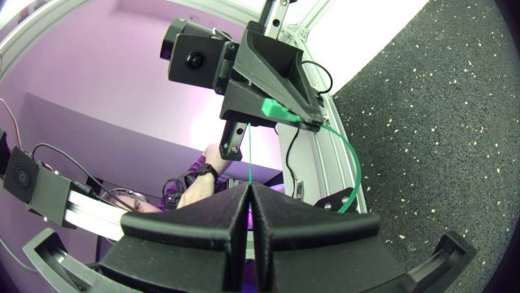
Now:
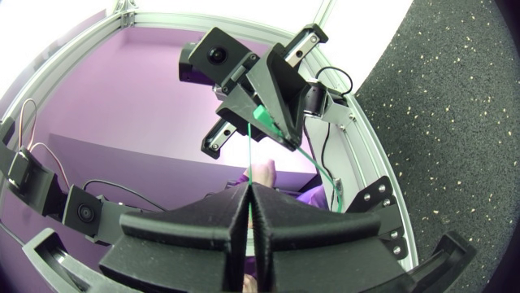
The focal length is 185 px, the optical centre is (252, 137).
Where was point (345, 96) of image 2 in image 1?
[322, 95]
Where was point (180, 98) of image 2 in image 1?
[158, 73]
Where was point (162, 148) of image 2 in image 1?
[130, 121]
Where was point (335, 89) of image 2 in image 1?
[313, 87]
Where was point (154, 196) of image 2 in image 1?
[118, 170]
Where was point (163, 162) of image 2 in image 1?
[130, 136]
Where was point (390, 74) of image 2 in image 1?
[375, 81]
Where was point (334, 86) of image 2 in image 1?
[312, 84]
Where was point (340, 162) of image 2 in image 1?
[305, 164]
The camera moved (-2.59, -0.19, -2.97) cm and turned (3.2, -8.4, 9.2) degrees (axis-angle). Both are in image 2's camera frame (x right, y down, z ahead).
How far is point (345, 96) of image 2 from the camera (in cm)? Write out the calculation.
Match in image 1: (322, 95)
Lens distortion: too large to triangulate
Depth ≈ 40.5 cm
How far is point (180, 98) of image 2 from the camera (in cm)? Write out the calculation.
Match in image 1: (158, 73)
Lens distortion: too large to triangulate
Depth ≈ 163.7 cm
